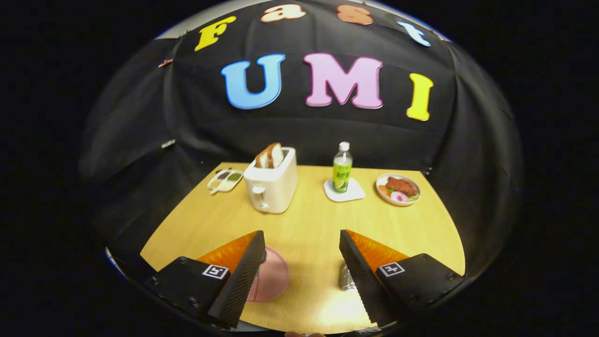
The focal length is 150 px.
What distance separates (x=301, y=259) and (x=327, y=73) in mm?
769

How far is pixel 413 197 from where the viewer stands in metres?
0.486

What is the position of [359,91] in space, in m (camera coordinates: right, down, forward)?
(0.241, -0.416, 0.540)

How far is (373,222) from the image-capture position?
0.426 metres

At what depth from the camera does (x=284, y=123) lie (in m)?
0.688

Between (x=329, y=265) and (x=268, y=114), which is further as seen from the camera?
(x=268, y=114)

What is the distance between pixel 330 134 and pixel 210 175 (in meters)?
0.705

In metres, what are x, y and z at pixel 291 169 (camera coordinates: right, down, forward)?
(-0.042, -0.023, 0.554)

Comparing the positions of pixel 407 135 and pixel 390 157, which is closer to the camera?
pixel 407 135

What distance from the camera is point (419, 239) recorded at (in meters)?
0.323

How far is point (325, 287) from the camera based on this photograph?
260 mm

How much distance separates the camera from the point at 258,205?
19.30 inches

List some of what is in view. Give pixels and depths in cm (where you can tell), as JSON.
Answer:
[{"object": "pink plate", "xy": [273, 276], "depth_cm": 28.9}, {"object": "white toaster", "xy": [273, 185], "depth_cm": 43.3}, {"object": "white coaster", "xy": [345, 191], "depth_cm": 55.4}, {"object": "small divided sauce dish", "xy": [225, 180], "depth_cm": 69.6}, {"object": "green bottle", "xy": [342, 169], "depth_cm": 49.1}, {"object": "silvery wire cutlery holder", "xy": [347, 278]}]

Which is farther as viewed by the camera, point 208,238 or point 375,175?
point 375,175

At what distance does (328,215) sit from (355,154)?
0.417m

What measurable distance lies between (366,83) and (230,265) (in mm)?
753

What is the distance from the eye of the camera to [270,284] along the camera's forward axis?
10.41 inches

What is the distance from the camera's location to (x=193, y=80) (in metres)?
0.531
